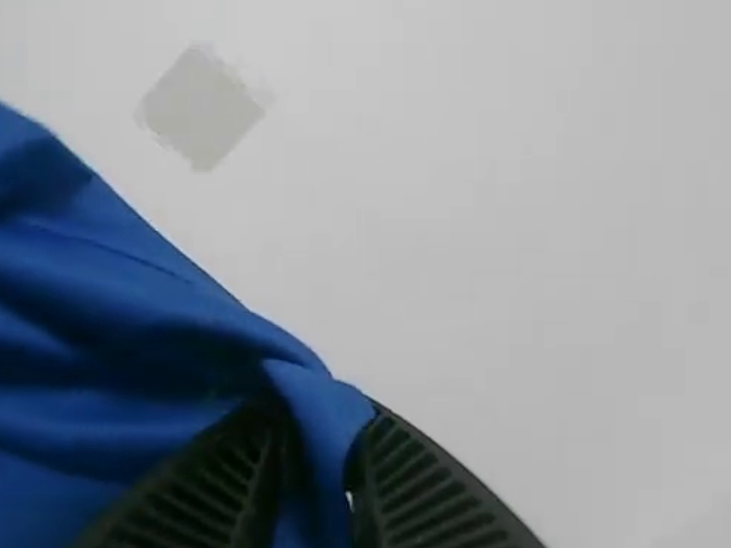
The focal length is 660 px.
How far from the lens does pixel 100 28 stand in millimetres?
361

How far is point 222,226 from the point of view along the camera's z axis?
34.8cm

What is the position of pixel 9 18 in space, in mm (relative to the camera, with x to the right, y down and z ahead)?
(-197, -142, 371)

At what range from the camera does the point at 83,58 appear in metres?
0.364

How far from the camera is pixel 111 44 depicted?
1.181 feet

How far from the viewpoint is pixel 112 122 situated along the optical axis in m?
0.360

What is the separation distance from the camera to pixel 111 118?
14.16 inches

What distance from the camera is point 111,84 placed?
360mm

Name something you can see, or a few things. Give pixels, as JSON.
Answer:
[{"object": "plain pale wall", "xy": [546, 146]}, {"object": "fabric", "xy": [33, 307]}]

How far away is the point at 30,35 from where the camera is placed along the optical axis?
14.61 inches

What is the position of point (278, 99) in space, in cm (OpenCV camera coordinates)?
(-4.5, -9.0, 34.3)
